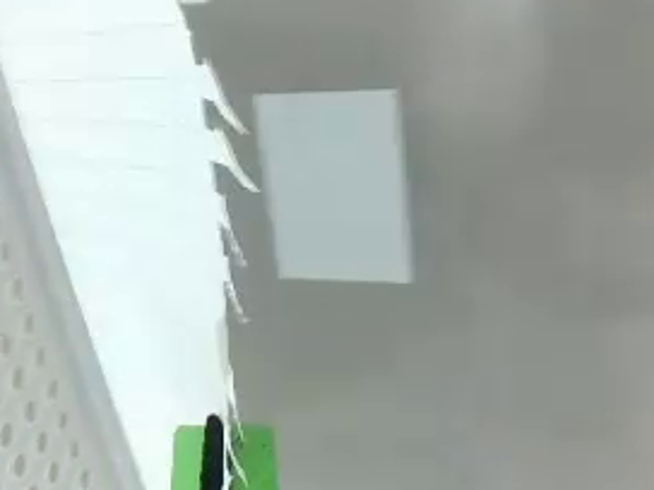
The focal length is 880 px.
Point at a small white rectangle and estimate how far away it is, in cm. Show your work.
Position in the image: (330, 147)
Opposite edges: (266, 193), (405, 183)
Size in pixels = sqrt((405 - 266)**2 + (193 - 183)**2) = 139 px
Real size ~ 3.5 cm
Depth = focal length * real size / size in pixels = 880 * 3.5 / 139 = 22.2 cm
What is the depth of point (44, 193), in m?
0.248
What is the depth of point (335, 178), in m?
0.210
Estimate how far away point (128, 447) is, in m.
0.284
